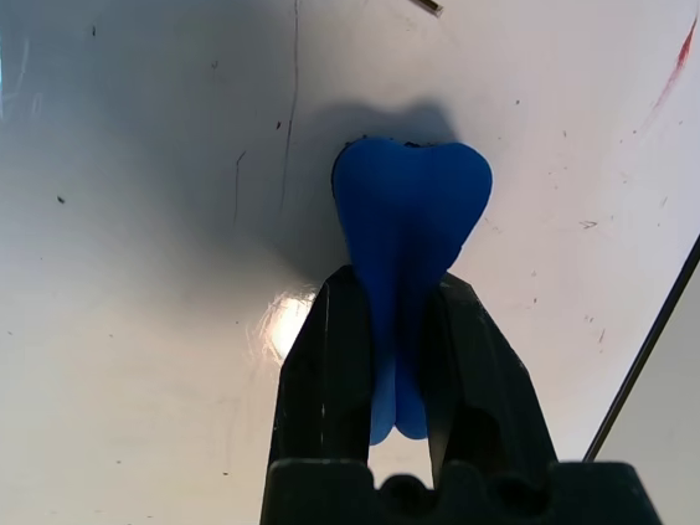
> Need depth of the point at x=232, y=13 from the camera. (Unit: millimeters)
about 103 mm
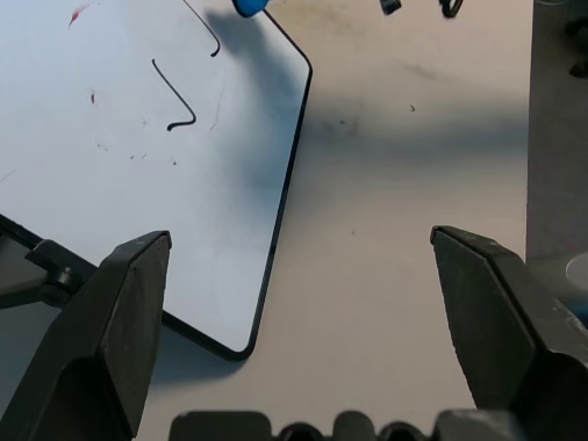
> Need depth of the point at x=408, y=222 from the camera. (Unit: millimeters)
about 338 mm
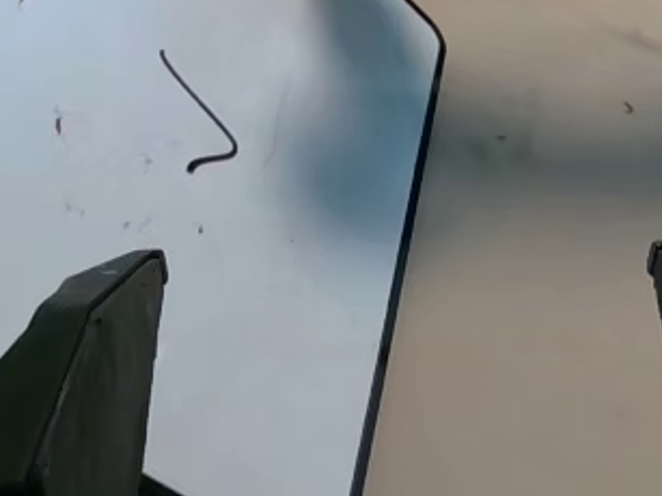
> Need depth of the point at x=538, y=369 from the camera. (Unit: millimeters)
about 312 mm
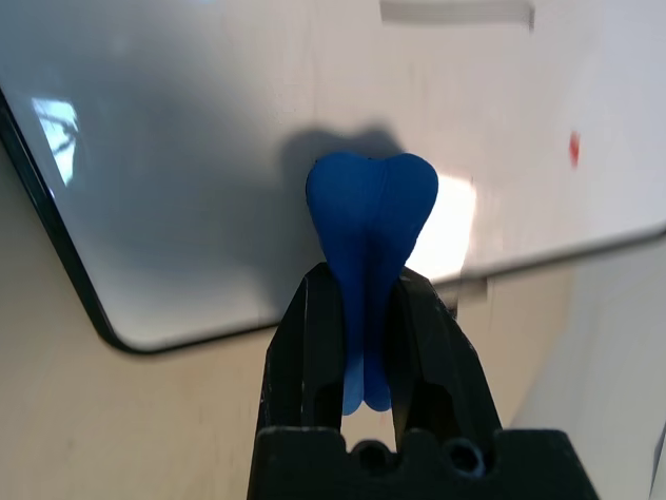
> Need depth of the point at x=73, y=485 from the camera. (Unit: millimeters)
about 126 mm
